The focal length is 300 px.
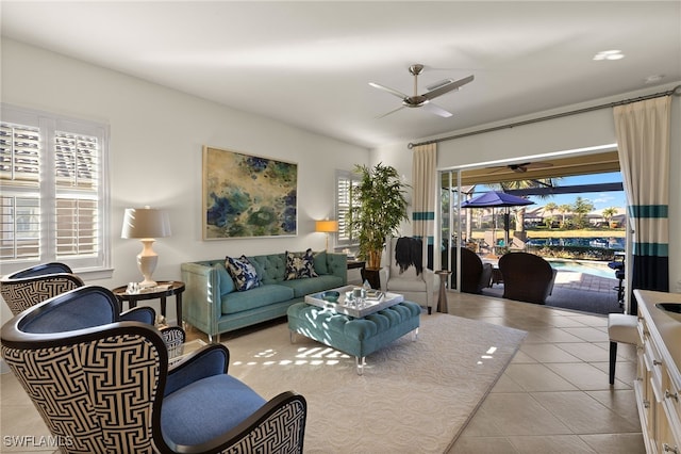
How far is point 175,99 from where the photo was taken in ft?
12.3

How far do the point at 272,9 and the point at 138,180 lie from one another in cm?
241

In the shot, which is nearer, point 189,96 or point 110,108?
point 110,108

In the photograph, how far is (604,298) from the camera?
5.45 meters

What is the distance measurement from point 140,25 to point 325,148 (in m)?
3.54

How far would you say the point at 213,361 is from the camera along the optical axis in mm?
1687

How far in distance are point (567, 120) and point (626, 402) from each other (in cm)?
361

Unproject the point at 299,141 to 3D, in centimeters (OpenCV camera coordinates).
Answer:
(-72, -150, 529)

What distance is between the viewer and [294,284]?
421cm

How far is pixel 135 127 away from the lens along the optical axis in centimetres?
344

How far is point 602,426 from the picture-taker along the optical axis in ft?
6.57

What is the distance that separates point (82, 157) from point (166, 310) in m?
1.91

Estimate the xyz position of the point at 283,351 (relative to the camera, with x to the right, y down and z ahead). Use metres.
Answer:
(-0.59, 1.29, 3.14)

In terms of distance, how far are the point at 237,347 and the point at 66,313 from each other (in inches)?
90.7

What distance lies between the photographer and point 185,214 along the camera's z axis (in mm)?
3887

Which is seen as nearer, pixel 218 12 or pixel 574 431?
pixel 574 431

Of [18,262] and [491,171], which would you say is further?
[491,171]

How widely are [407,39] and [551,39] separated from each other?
129cm

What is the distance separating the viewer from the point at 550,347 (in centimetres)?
323

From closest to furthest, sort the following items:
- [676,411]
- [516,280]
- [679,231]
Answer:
1. [676,411]
2. [679,231]
3. [516,280]

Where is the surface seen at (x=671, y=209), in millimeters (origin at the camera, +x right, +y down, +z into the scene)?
(3955, -209, 3602)

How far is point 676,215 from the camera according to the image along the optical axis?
3586mm

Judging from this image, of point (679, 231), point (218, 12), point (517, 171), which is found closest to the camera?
point (218, 12)
